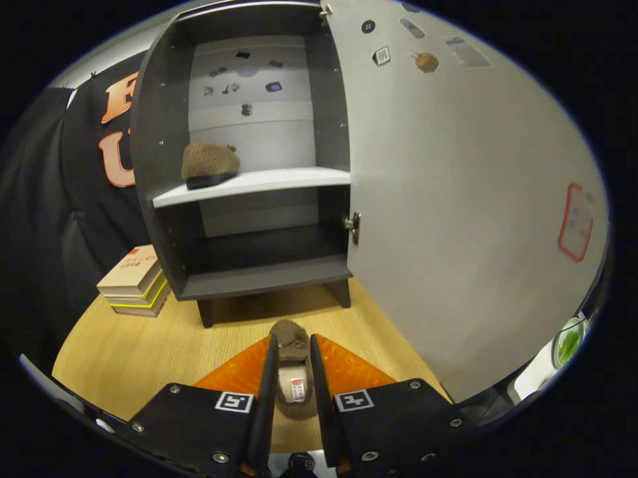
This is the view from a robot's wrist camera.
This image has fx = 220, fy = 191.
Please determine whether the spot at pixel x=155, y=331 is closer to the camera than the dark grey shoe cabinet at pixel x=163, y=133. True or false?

False.

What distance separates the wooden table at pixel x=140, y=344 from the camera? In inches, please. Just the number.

11.7

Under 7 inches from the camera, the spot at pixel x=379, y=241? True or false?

False.

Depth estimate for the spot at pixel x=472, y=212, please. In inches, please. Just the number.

6.0

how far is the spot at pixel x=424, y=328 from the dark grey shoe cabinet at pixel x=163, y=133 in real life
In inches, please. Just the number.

21.5

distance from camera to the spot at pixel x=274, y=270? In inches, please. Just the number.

16.2

